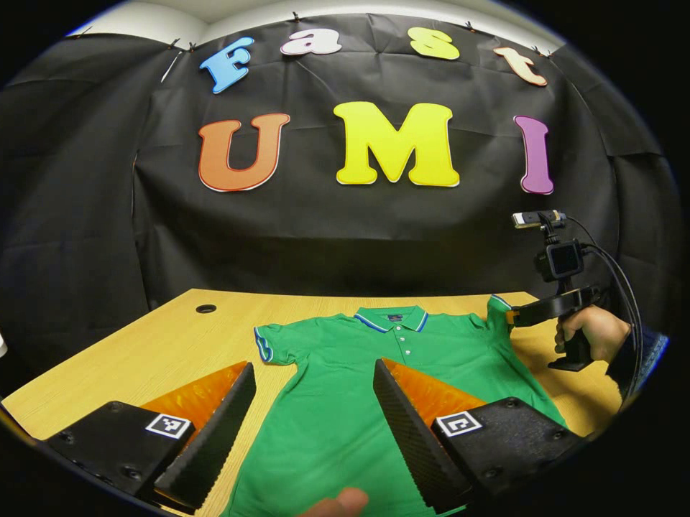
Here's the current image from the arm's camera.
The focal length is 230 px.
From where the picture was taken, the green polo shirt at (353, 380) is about 11.5 inches away.
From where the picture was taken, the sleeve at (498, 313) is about 15.2 inches away.
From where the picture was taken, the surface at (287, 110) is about 22.4 inches away.
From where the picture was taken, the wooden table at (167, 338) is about 13.4 inches away.
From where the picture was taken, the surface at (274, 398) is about 9.7 inches away.
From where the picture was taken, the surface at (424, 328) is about 17.1 inches away.
